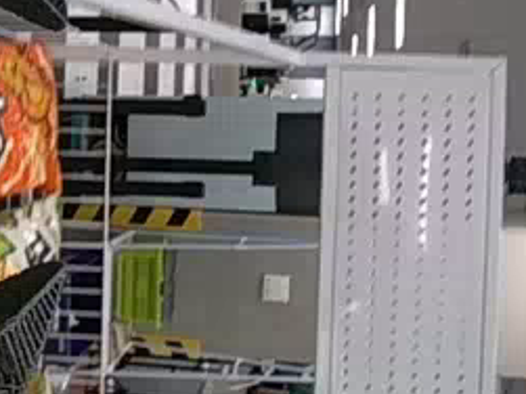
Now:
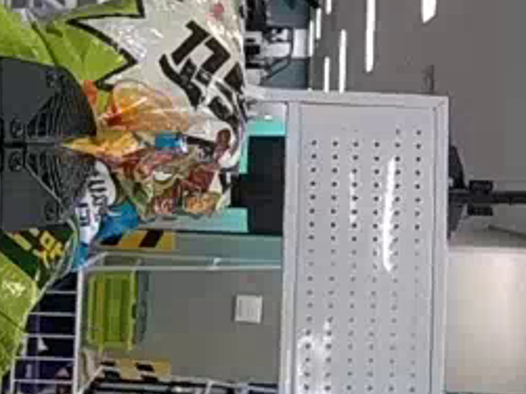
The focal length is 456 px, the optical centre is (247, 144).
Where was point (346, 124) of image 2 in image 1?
[391, 91]
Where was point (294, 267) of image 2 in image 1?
[332, 244]
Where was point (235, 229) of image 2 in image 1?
[262, 208]
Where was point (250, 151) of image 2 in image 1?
[278, 128]
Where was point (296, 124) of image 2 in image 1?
[336, 92]
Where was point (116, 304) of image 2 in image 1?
[144, 283]
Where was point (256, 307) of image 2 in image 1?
[284, 287]
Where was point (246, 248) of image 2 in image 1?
[272, 227]
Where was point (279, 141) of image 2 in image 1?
[309, 118]
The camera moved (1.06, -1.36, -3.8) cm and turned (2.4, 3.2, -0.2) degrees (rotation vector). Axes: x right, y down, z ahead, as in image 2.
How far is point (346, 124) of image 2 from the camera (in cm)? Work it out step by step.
Match in image 1: (391, 91)
Lens distortion: small
Corrected for the turn = (391, 91) rotated by (-2.4, -3.2, 0.2) degrees = (363, 111)
Disparity in x = 363 − 346 = 17 px
Pixels from centre = 363 − 247 = 116 px
Depth = (focal length × move right − pixels from centre × move ahead) / disparity = (456 × 1.06 − 116 × (-3.8)) / 17 = (483.36 − (-440.8)) / 17 = 924.16 / 17 = 54.4 cm
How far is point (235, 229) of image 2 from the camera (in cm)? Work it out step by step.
Match in image 1: (262, 208)
Lens distortion: small
Corrected for the turn = (262, 208) rotated by (-2.4, -3.2, 0.2) degrees = (236, 228)
Disparity in x = 236 − 235 = 1 px, too small to triangulate
Depth ≈ 225.6 cm
